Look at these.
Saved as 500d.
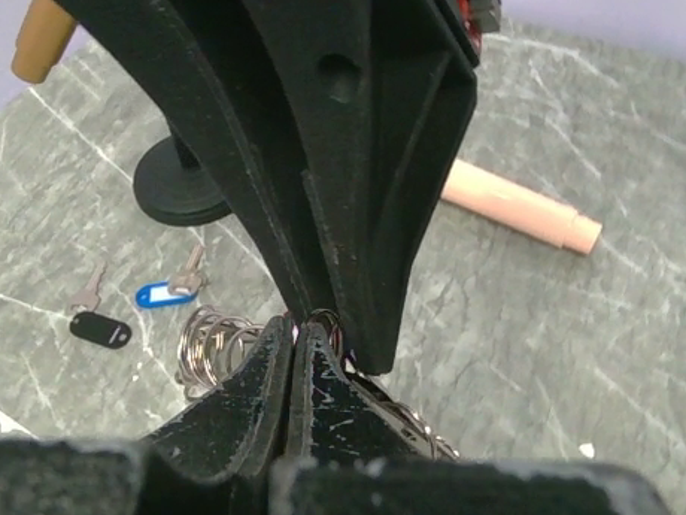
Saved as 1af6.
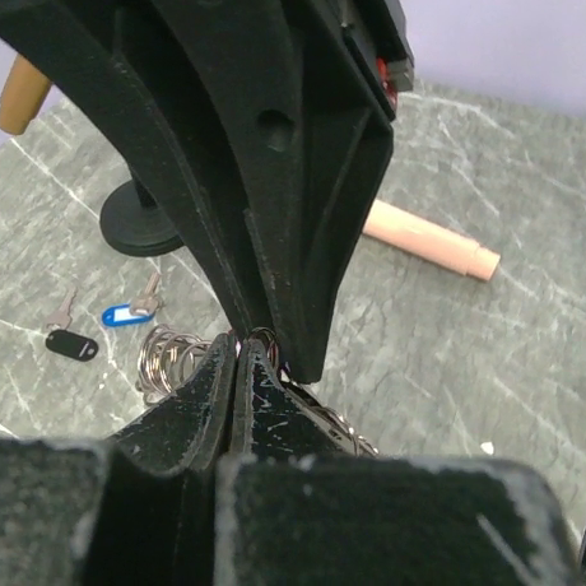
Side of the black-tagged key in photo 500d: left.
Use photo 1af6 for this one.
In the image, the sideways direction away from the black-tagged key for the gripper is right.
